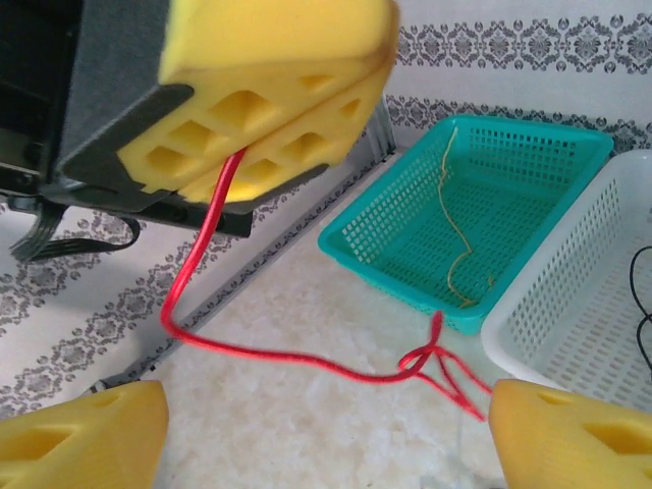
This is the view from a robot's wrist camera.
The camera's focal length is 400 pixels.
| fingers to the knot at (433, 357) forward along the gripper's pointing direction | 13 in. |
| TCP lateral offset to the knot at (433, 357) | Right by 5 in. |
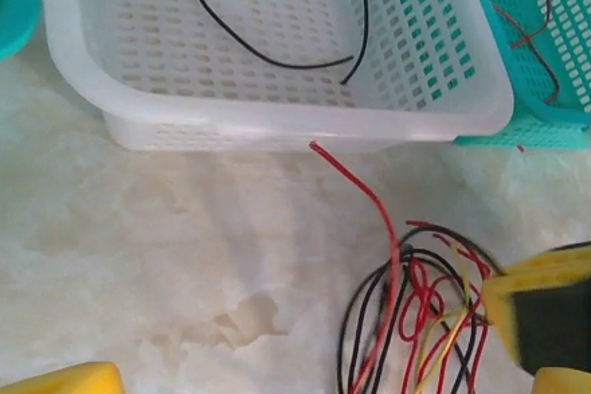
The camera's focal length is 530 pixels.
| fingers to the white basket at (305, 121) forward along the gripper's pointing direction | 7 in. |
